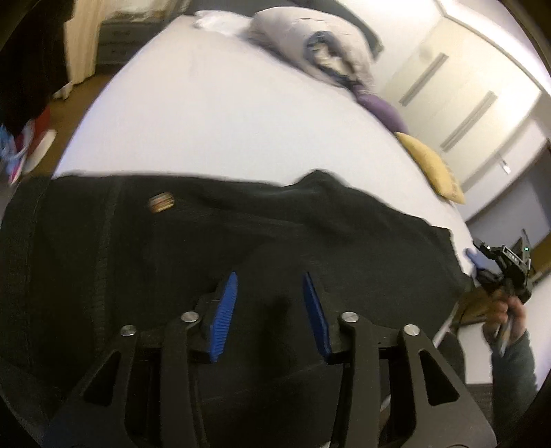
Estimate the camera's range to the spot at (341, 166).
397mm
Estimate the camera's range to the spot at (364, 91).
1026mm
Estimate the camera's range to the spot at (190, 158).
233mm
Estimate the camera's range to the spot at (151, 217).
156mm
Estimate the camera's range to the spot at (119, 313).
106mm
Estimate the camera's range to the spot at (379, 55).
1652mm
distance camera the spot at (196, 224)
173mm
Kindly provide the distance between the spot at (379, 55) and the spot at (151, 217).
2796mm
